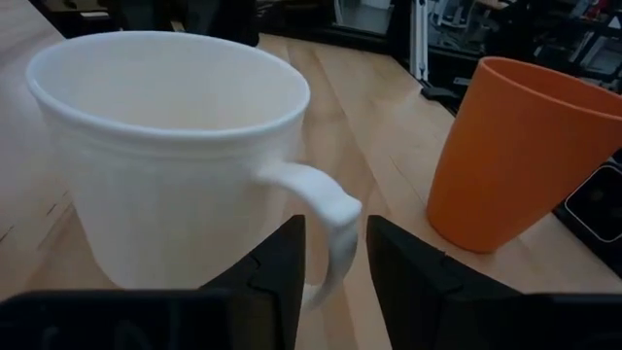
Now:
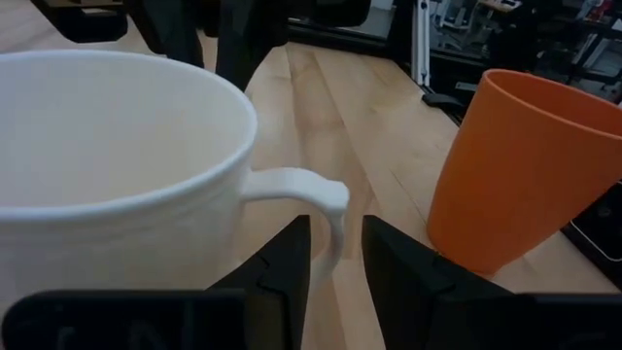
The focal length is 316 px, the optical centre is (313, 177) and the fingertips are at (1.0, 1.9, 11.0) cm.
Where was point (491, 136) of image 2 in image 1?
[486, 119]
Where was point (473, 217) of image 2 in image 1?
[471, 199]
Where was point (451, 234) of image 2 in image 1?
[450, 218]
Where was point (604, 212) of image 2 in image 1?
[596, 196]
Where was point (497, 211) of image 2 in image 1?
[493, 192]
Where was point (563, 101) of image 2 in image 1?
[556, 88]
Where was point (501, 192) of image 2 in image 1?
[496, 173]
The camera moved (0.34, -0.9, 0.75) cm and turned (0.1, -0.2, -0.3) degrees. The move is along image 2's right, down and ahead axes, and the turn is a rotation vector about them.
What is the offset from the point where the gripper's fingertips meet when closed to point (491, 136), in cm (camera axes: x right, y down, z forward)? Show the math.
In image 1: (486, 119)
Lens distortion: small
Without the rotation = (486, 119) rotated by (-0.1, 0.2, 0.3) degrees = (488, 120)
Shift in y = 120 - 136 = -16 px
Pixels from centre = 120 - 177 = -57 px
Depth = (focal length * move down - pixels from centre * move ahead) / shift = (316 * (-0.9) - (-57) * 0.75) / (-16) = (-284.4 - (-42.75)) / (-16) = -241.65 / (-16) = 15.1 cm
Right of the camera = (x - centre x) * depth / focal length = (491 - 313) * 15.1 / 316 = 8.5 cm
Down from the camera = (y - centre y) * depth / focal length = (136 - 177) * 15.1 / 316 = -2.0 cm
Offset = (right, down, depth) - fingertips = (8.5, -2.0, 15.1) - (1.0, 1.9, 11.0) = (7.5, -3.9, 4.1) cm
Between the fingers? no
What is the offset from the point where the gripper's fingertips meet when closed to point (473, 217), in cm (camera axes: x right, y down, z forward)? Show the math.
In image 1: (471, 199)
Lens distortion: small
Without the rotation = (471, 199) rotated by (-0.1, 0.2, 0.3) degrees = (472, 200)
Shift in y = 200 - 217 = -17 px
Pixels from centre = 200 - 177 = 23 px
Depth = (focal length * move down - pixels from centre * move ahead) / shift = (316 * (-0.9) - 23 * 0.75) / (-17) = (-284.4 - 17.25) / (-17) = -301.65 / (-17) = 17.7 cm
Right of the camera = (x - centre x) * depth / focal length = (473 - 313) * 17.7 / 316 = 9.0 cm
Down from the camera = (y - centre y) * depth / focal length = (217 - 177) * 17.7 / 316 = 2.2 cm
Offset = (right, down, depth) - fingertips = (9.0, 2.2, 17.7) - (1.0, 1.9, 11.0) = (8.0, 0.3, 6.7) cm
Between the fingers? no
